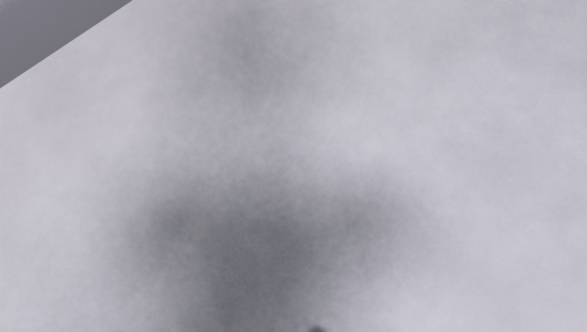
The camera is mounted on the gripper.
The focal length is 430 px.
- pixel column 167, row 161 depth (from camera): 12.1 inches
- pixel column 563, row 23 depth (from camera): 12.0 inches
- pixel column 356, row 315 depth (from camera): 10.1 inches
- pixel column 359, row 79 depth (from camera): 12.2 inches
- pixel column 201, row 93 depth (from camera): 12.7 inches
- pixel column 59, row 199 depth (from camera): 12.1 inches
- camera range to pixel column 399, row 161: 11.2 inches
